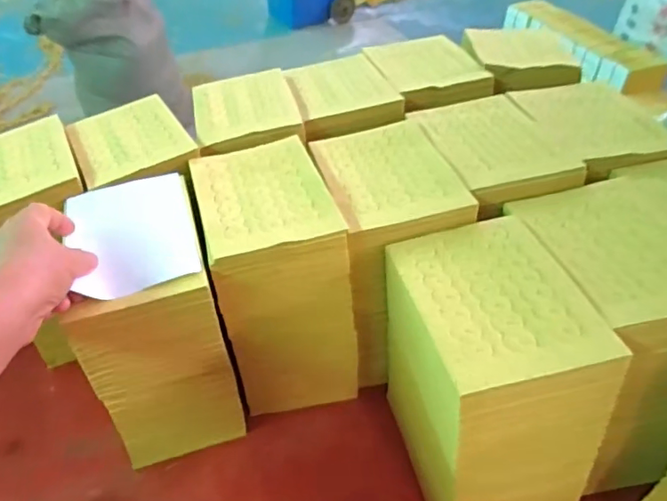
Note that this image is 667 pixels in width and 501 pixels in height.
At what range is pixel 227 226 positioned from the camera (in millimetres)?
465

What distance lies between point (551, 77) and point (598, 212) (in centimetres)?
23.8

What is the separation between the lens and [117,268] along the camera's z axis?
1.420 ft

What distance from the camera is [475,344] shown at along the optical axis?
0.39m

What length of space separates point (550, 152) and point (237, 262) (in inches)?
12.45

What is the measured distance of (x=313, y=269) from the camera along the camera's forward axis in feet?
1.51

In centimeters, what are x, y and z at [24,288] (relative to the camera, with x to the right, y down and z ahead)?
(-19.9, 2.4, 32.8)

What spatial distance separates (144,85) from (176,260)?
1877 millimetres

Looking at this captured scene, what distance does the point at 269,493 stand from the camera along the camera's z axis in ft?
1.61

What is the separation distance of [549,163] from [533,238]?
98mm

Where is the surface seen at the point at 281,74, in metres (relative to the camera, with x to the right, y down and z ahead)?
(-0.066, -0.218, 0.678)

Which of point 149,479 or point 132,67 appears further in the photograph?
point 132,67

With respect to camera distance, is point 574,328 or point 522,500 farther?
point 522,500

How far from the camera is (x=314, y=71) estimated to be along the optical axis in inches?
27.53

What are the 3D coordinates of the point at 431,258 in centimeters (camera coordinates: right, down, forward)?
(8.0, 0.7, 45.8)

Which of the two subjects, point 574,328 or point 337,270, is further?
point 337,270

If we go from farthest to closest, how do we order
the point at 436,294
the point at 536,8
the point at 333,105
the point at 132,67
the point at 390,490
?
the point at 536,8 → the point at 132,67 → the point at 333,105 → the point at 390,490 → the point at 436,294

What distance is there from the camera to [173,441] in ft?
1.67

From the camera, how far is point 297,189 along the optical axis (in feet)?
1.64

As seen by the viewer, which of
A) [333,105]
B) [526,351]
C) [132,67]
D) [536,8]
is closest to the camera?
[526,351]

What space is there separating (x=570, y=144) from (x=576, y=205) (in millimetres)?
84

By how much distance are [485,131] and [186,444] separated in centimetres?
43.8

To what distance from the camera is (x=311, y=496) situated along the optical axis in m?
0.49
